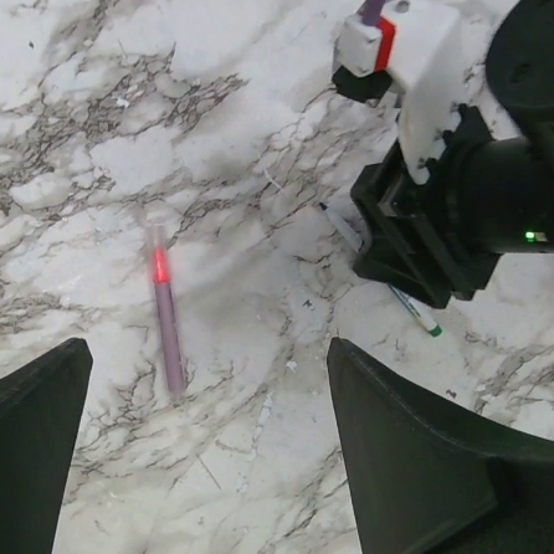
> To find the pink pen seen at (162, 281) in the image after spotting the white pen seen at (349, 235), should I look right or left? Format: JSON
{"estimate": "left"}
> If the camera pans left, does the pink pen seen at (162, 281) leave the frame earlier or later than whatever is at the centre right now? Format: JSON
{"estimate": "later"}
